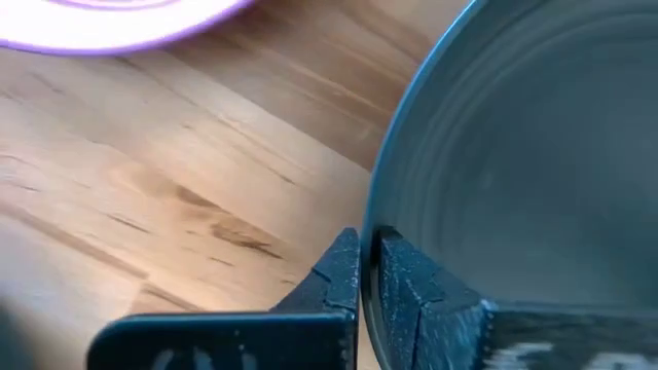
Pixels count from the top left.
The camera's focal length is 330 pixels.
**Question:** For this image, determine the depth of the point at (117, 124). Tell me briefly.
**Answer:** In this image, the depth of the point at (117, 124) is roughly 13.0 cm.

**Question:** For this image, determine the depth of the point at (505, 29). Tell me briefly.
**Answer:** In this image, the depth of the point at (505, 29) is roughly 11.2 cm.

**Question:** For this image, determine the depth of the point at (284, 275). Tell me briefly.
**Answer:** In this image, the depth of the point at (284, 275) is roughly 14.5 cm.

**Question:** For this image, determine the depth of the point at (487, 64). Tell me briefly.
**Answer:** In this image, the depth of the point at (487, 64) is roughly 11.5 cm.

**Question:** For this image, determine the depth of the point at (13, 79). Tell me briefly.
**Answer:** In this image, the depth of the point at (13, 79) is roughly 12.6 cm.

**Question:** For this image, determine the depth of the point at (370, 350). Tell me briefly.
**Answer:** In this image, the depth of the point at (370, 350) is roughly 15.2 cm.

